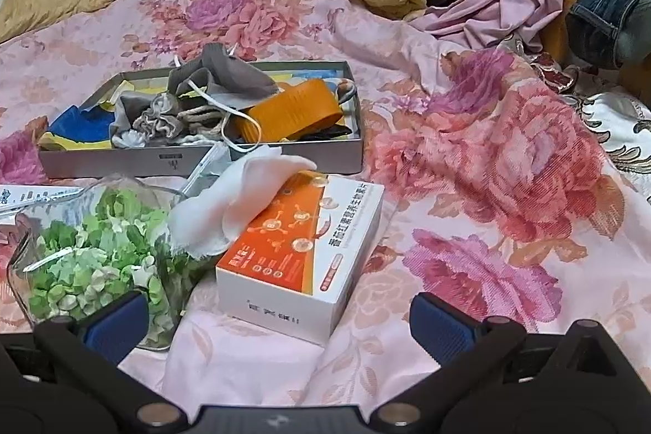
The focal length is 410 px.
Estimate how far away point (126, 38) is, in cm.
70.2
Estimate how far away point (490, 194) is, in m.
0.295
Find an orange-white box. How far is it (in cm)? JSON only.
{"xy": [289, 275], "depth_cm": 23.6}
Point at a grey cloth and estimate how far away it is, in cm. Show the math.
Position in the image: (230, 80)
Endpoints: (181, 66), (277, 87)
Size in pixels = √((277 - 181)² + (87 - 66)²) = 98 px
Physical size ≈ 9.3 cm
Distance = focal length · physical size / size in pixels = 410 · 9.3 / 98 = 38.9 cm
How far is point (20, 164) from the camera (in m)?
0.418
